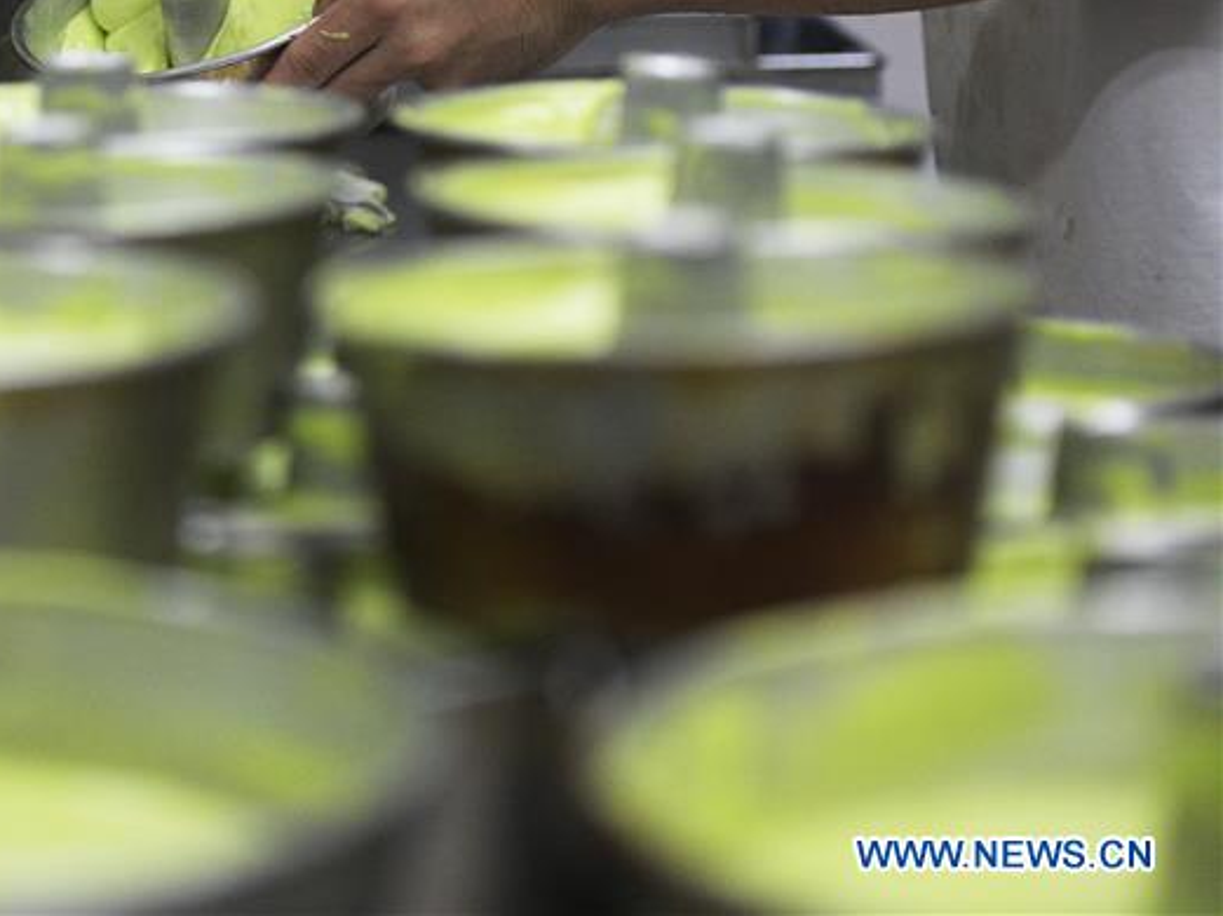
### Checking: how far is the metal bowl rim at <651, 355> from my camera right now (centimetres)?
115.9 cm

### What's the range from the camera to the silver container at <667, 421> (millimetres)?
1161 mm

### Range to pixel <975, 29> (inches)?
102.7 in

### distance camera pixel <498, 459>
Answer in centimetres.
118.2 cm

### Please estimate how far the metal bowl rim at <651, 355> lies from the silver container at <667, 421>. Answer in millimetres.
20 mm

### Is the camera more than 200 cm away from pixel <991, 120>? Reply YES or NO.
YES

